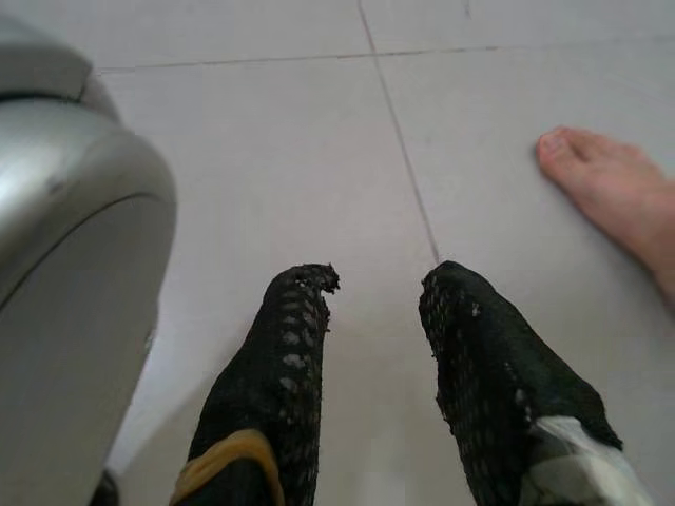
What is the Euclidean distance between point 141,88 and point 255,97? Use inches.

4 inches.

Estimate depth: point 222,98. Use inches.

16 inches.

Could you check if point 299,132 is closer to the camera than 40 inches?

Yep.

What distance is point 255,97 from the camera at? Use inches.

16 inches.

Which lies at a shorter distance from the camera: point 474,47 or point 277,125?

Point 277,125.

